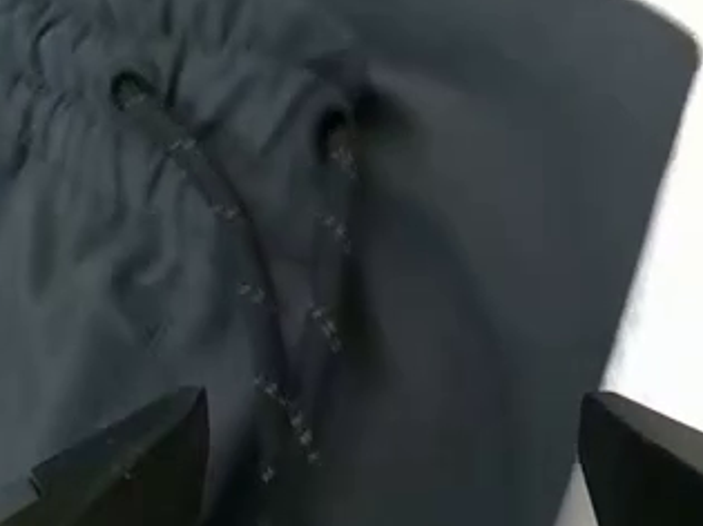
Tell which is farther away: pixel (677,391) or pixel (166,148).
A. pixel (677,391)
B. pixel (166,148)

B

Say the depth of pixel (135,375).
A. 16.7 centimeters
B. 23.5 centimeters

A

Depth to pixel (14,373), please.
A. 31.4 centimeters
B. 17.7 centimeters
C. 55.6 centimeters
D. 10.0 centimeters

B

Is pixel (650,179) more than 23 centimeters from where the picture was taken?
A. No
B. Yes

A

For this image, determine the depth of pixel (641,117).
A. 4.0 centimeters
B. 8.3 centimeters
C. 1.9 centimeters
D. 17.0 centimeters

D

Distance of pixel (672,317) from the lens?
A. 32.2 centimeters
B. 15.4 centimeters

B

